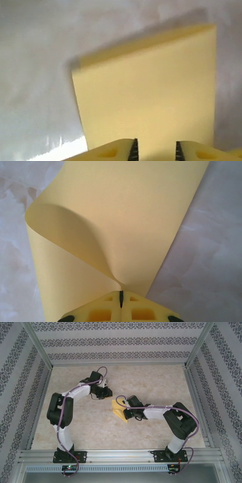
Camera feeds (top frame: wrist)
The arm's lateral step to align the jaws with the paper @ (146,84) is 0.7 cm to the left.
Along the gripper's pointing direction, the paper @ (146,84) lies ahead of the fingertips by 7.8 cm.
